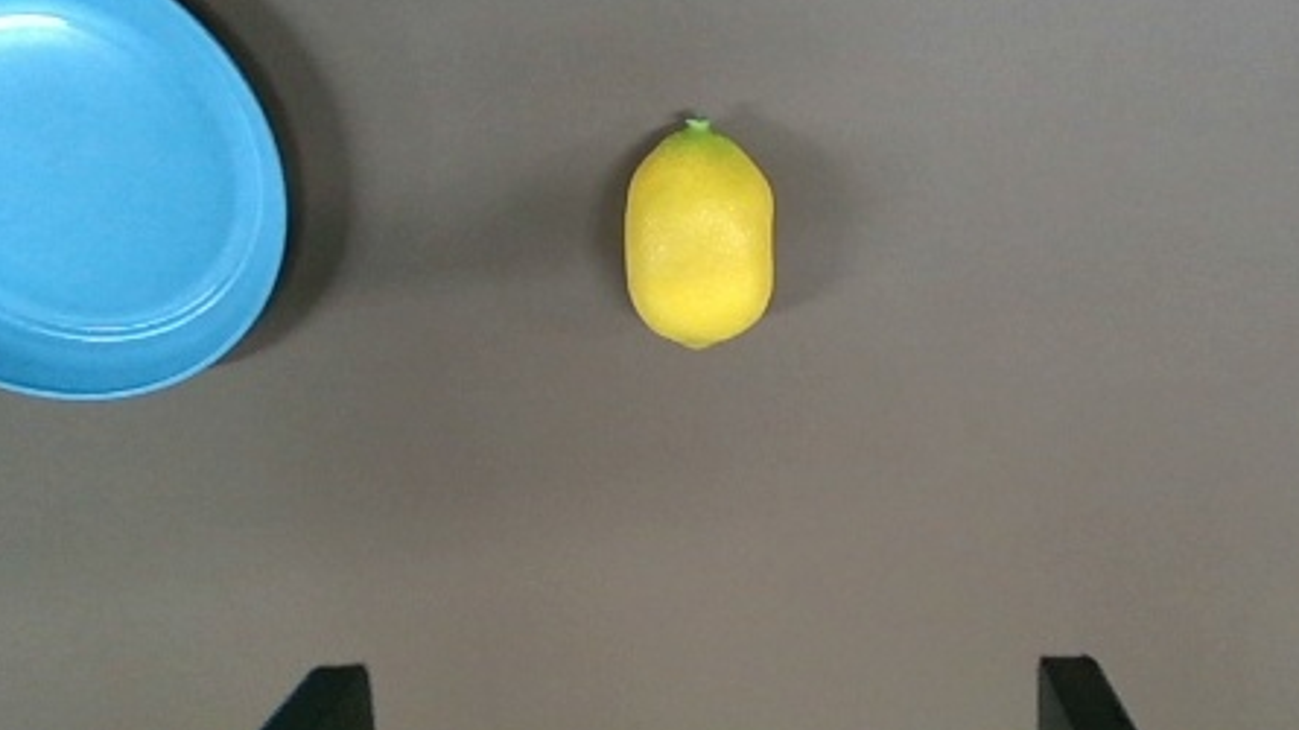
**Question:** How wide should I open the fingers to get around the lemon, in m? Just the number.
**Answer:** 0.056

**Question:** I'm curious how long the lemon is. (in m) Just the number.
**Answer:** 0.090

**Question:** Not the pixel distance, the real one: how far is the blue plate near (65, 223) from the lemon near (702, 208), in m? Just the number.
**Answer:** 0.274

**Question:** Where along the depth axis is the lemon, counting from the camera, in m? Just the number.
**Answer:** 0.422

